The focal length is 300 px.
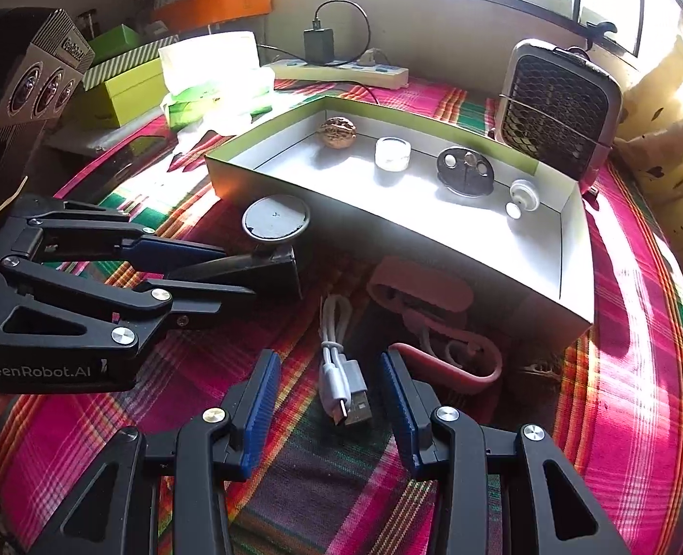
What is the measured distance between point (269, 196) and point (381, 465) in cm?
13.7

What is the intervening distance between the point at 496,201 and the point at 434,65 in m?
0.444

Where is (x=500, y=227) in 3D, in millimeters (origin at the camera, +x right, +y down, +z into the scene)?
(108, -34, 181)

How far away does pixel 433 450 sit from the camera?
6.8cm

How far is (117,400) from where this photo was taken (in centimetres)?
10.8

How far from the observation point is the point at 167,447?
62 millimetres

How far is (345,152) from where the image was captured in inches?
9.33

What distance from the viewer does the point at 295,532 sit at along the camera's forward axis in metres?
0.080

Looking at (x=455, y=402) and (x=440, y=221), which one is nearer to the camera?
(x=455, y=402)

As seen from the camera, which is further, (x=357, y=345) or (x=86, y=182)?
(x=86, y=182)

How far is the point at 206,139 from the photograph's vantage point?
0.892 feet

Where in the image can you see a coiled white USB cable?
(341, 375)

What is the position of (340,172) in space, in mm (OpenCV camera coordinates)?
(-1, -79, 216)

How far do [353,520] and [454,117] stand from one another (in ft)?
1.302

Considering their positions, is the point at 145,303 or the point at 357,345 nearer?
the point at 145,303

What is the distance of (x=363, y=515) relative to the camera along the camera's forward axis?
8.6cm

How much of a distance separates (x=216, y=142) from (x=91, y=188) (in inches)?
5.70

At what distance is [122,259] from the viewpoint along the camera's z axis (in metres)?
0.114
